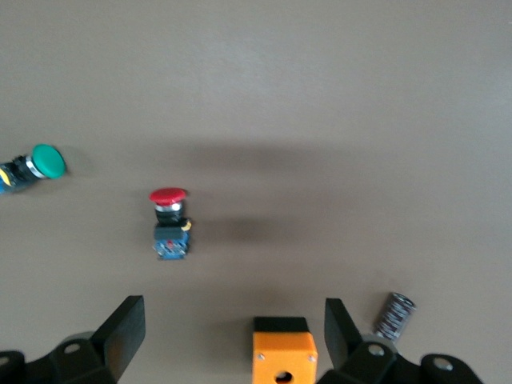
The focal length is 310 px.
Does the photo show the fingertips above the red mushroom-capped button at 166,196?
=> Nope
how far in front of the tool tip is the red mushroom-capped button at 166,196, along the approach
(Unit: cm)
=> Around 17.9 cm
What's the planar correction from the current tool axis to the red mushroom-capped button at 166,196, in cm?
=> 8.8 cm to the left, 3.6 cm up
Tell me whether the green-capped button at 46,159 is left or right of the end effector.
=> Left
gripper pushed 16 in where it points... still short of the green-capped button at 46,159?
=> Nope
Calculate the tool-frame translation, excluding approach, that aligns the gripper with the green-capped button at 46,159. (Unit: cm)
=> 21.1 cm to the left, 7.6 cm up
